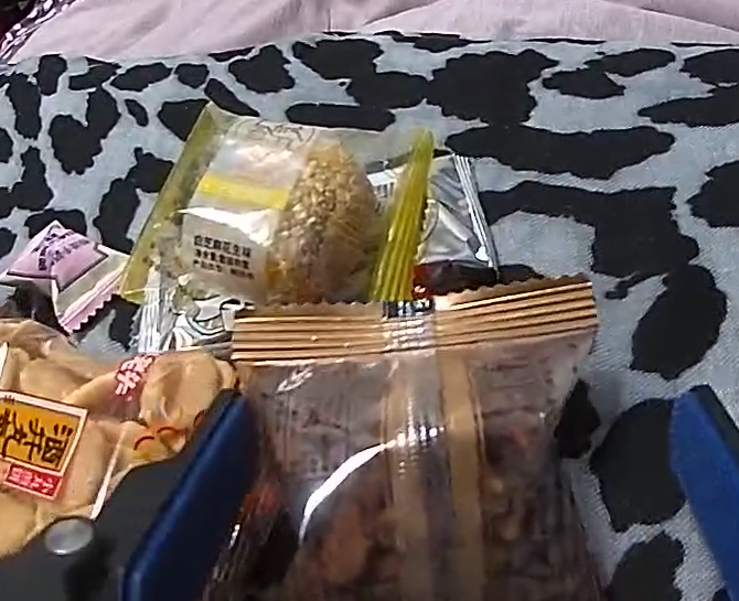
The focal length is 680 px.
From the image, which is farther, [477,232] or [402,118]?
[402,118]

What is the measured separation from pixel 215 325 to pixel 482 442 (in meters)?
0.078

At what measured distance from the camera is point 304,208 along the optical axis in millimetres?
138

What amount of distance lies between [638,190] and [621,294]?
34mm

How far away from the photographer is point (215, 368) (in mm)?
135

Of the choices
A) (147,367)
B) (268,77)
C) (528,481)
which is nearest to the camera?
(528,481)

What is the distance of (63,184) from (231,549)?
6.36 inches

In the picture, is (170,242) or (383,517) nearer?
(383,517)

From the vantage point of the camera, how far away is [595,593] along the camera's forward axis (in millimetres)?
106

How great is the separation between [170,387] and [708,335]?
0.375 ft

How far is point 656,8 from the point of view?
0.380 metres

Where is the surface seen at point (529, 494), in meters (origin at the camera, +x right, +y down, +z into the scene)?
(0.025, 0.032, 0.104)

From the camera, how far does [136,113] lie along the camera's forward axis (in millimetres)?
232

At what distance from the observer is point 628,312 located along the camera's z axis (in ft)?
0.473

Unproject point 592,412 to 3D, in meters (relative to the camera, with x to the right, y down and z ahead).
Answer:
(0.045, 0.024, 0.134)

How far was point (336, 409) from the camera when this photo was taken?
0.375ft

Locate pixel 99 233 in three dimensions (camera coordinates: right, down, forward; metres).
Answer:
(-0.086, -0.019, 0.203)

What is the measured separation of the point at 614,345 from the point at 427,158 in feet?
0.200

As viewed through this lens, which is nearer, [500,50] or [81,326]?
[81,326]

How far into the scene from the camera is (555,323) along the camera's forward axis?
117 millimetres

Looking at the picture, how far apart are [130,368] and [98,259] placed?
0.058 metres

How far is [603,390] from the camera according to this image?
13.6cm

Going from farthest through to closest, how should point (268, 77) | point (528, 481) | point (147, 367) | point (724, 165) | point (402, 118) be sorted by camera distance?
point (268, 77), point (402, 118), point (724, 165), point (147, 367), point (528, 481)
